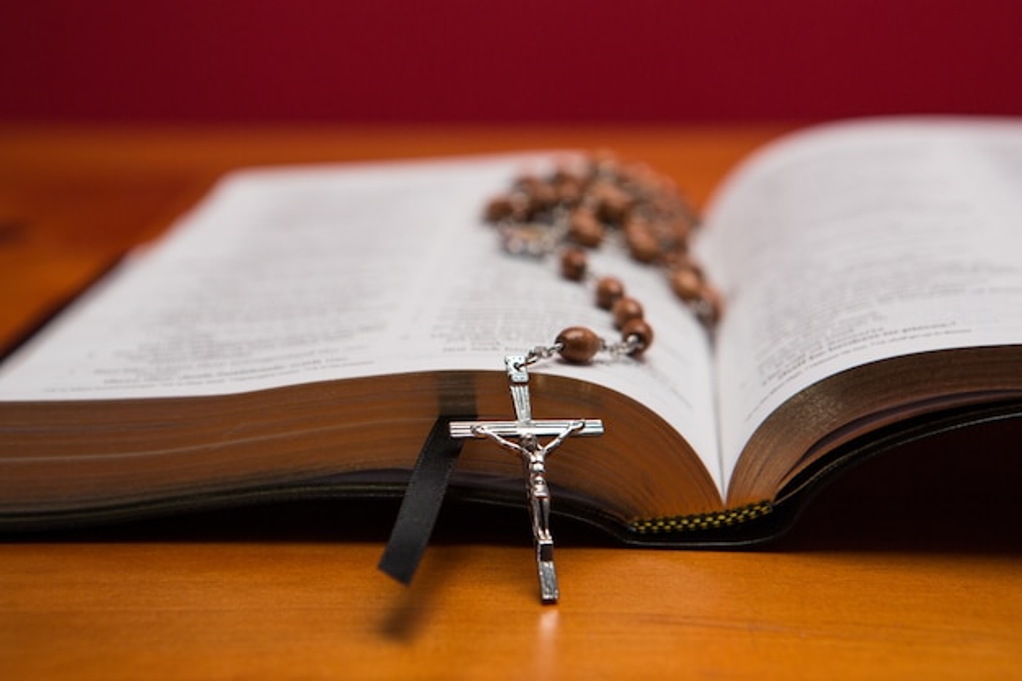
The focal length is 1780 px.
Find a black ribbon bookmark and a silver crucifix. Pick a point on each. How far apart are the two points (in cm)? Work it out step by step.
Black ribbon bookmark: pixel (422, 503), depth: about 31.9 cm
Silver crucifix: pixel (533, 462), depth: about 32.6 cm
Gap in the image plane: about 2.1 cm
Depth gap = 32.6 - 31.9 = 0.7 cm
Straight-line distance = sqrt(gap in the image plane^2 + depth gap^2) = sqrt(2.1^2 + 0.7^2) = 2.2 cm
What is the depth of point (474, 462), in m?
0.336
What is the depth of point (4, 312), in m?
0.437
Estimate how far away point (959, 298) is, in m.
0.347
